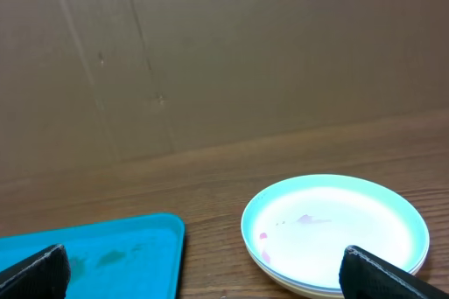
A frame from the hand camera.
Query: how far ahead of the gripper tips is the turquoise tray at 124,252 along its axis
Result: 21.8 centimetres
Query: whats the distance to the teal plate at 317,213 from the gripper fingers
Result: 29.6 centimetres
Query: For the next grasp on the turquoise tray, shift left or shift right?
Result: Left
